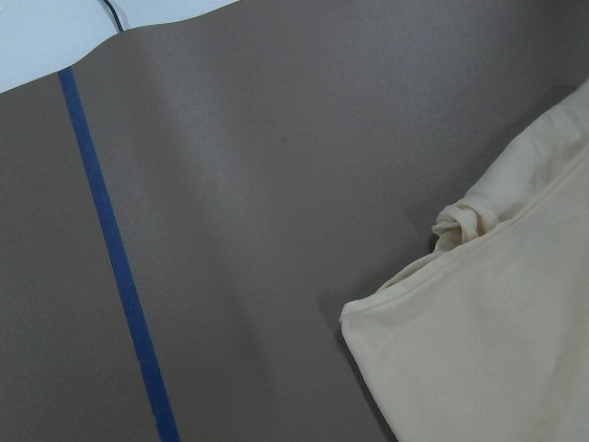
Q: Compute the depth of the point at (522, 103) in camera coordinates. Round it.
A: About 0.31 m
Q: Report the depth value at the point at (55, 200). Round it.
A: About 0.32 m
Q: Distance of the point at (522, 18) from the lens? Round it.
A: About 0.33 m
Q: Could you tell me how far apart the point at (498, 37) and the point at (522, 103) really are? Round it.
A: About 0.05 m
Q: What is the distance between the camera and the point at (69, 313)? Round it.
A: About 0.29 m
